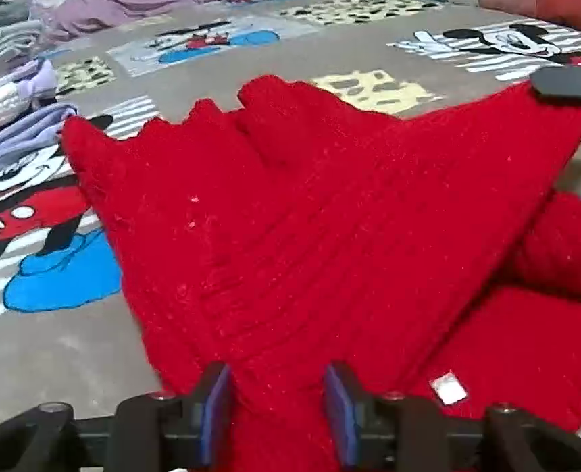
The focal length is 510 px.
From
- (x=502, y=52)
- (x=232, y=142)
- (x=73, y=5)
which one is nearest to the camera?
(x=232, y=142)

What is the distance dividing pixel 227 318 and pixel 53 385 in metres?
0.081

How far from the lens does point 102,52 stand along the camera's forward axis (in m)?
0.894

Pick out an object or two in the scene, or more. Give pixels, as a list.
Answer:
- red sweater (344, 243)

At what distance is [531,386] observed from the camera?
0.472ft

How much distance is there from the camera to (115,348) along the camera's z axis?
0.200 meters

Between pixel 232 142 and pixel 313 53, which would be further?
pixel 313 53

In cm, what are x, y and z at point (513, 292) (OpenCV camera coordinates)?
(8.6, 2.1, 17.8)

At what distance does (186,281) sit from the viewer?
0.198 meters

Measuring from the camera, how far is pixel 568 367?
0.146m

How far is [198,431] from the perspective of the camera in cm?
9.4

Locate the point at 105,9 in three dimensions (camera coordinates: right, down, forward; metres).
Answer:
(-0.496, -0.621, 1.204)

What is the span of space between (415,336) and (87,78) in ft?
2.251

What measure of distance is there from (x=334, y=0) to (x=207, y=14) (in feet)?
0.947

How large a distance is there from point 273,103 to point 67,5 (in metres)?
1.157

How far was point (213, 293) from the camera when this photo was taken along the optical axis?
0.625 feet

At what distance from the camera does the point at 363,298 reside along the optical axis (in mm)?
172

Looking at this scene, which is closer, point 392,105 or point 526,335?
point 526,335
